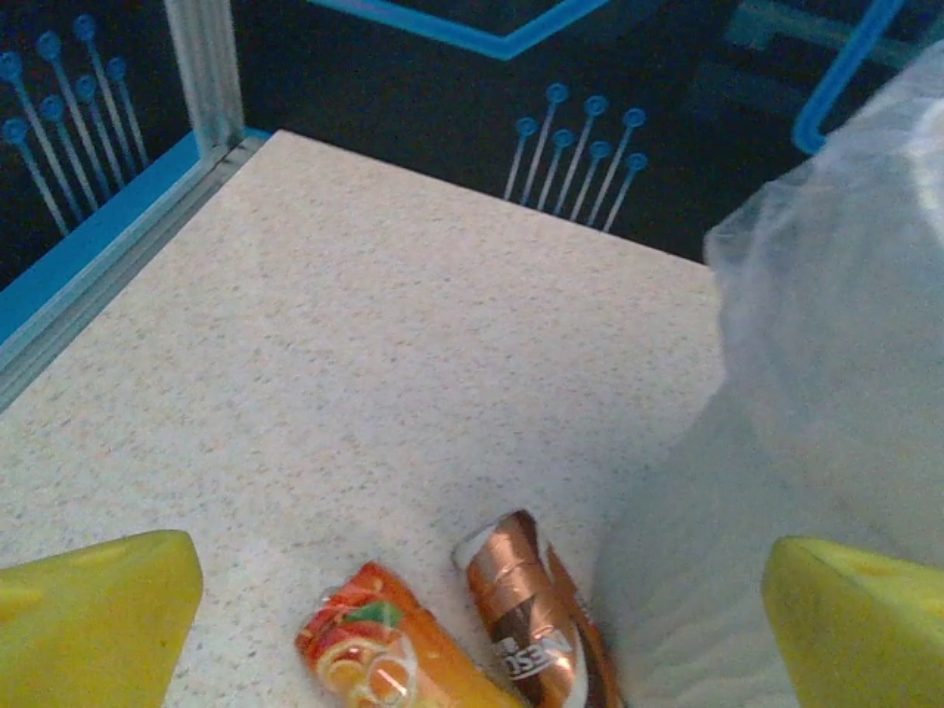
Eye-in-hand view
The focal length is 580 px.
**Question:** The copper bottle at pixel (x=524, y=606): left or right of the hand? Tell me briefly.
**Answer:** Right, no doubt.

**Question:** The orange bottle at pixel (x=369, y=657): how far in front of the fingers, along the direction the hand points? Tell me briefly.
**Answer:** Approx. 11.0cm.

